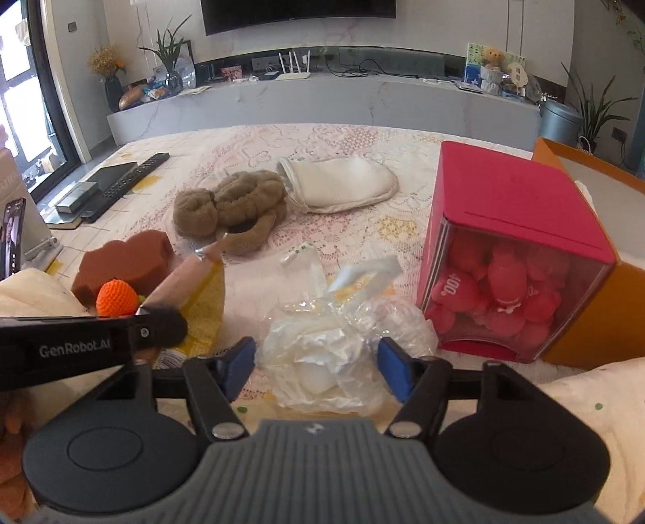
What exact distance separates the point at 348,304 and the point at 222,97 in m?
1.934

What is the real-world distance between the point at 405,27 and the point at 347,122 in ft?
2.382

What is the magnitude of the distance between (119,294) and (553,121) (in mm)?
1806

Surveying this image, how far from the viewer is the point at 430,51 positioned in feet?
4.432

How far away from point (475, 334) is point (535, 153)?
226 millimetres

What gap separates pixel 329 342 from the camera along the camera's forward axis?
13.5 centimetres

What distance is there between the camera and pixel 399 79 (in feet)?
4.623

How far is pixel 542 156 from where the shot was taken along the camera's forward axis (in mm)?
231

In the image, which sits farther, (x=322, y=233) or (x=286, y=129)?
(x=286, y=129)

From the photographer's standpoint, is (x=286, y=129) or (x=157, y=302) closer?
(x=157, y=302)

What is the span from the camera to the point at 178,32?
4.804 feet

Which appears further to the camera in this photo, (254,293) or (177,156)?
(177,156)

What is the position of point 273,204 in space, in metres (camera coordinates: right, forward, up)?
(-0.049, 0.314, 0.072)

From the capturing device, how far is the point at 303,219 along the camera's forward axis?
33.6 cm

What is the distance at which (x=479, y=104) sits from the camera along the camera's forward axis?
1.295 meters

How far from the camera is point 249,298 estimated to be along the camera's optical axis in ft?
0.851

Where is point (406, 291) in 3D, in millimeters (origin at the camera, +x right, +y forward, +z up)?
(76, 256, -17)
